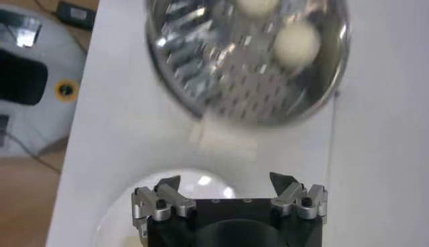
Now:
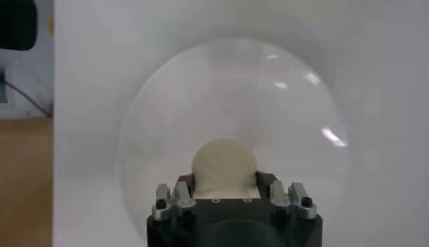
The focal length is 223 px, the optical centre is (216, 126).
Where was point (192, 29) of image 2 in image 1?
[161, 155]
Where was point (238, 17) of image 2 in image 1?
[194, 148]
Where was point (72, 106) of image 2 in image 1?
[68, 203]
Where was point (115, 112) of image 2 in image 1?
[97, 209]
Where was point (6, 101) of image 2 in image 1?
[3, 145]
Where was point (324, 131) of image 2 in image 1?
hidden
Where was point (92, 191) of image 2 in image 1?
out of view
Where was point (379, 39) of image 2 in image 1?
[294, 166]
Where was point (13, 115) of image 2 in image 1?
[7, 156]
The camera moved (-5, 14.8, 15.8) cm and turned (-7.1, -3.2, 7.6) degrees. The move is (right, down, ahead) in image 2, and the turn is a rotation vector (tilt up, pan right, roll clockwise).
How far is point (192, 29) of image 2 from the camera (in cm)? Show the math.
Same point in image 1: (161, 155)
Lens distortion: small
Corrected for the turn = (161, 155) rotated by (7.1, 3.2, -7.6) degrees = (177, 133)
Shift in y = 133 - 29 = 104 px
Pixels from centre = 133 - 126 = 7 px
Depth = (focal length * move down - pixels from centre * move ahead) / shift = (223 * 14.8 - 7 * 15.8) / 104 = (3300.4 - 110.6) / 104 = 3189.8 / 104 = 30.7 cm
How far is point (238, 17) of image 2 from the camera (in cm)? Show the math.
Same point in image 1: (194, 148)
Lens distortion: small
Corrected for the turn = (194, 148) rotated by (7.1, 3.2, -7.6) degrees = (208, 122)
Shift in y = 122 - 17 = 105 px
Pixels from centre = 122 - 126 = -4 px
Depth = (focal length * move down - pixels from centre * move ahead) / shift = (223 * 14.8 - (-4) * 15.8) / 105 = (3300.4 - (-63.2)) / 105 = 3363.6 / 105 = 32.0 cm
